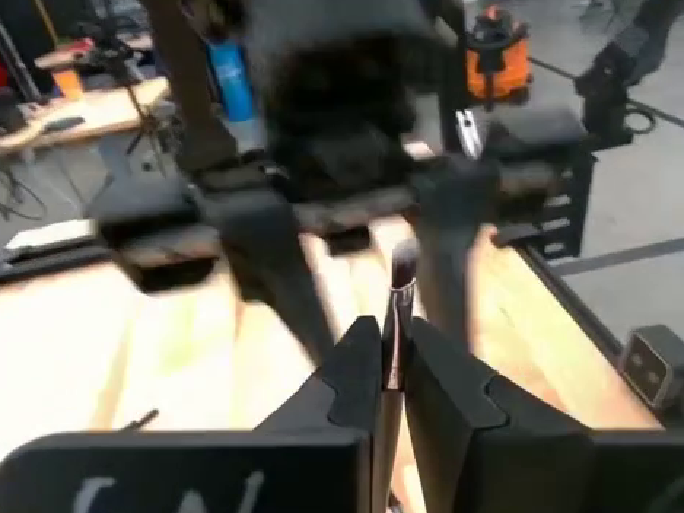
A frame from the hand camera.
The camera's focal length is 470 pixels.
Figure out whether pixel (565,75) or pixel (288,51) is nearer the camera. Answer: pixel (288,51)
Report the depth value at pixel (0,395). Report lengths in centimeters. Answer: around 51.2 centimeters
Check if pixel (226,284) is closer to camera than pixel (530,79). Answer: yes
